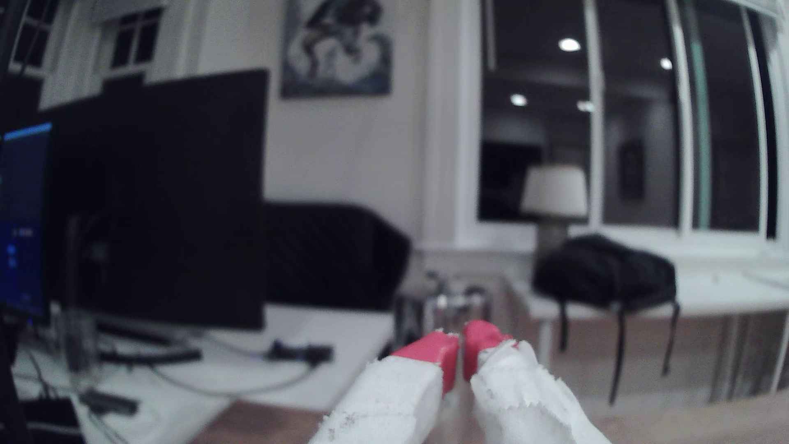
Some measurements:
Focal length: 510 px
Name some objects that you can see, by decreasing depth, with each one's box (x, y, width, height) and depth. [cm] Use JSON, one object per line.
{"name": "framed painting", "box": [281, 0, 112, 98], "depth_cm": 167.4}
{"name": "black power adapter", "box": [265, 340, 69, 27], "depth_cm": 74.1}
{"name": "black monitor", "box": [42, 70, 226, 259], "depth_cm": 61.1}
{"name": "black monitor", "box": [0, 123, 52, 197], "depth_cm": 58.8}

